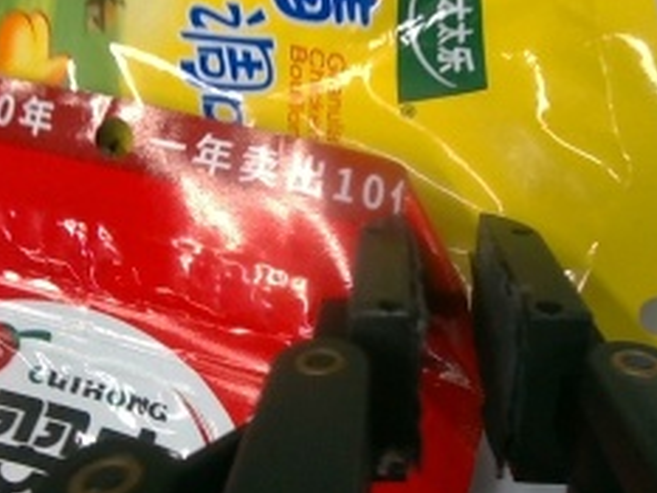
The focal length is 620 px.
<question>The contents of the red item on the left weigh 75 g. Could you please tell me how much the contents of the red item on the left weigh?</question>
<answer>75 g</answer>
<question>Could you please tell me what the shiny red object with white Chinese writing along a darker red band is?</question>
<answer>It is a red plastic bag of a packaged product.</answer>
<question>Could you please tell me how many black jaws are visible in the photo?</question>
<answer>Two jaws</answer>
<question>Give me the depth of the surface at [322, 69]. Use cm. Roughly is fine. Say it as you would aloud.</question>
<answer>thirteen centimetres</answer>
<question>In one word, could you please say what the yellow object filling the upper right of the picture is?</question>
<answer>Bag</answer>
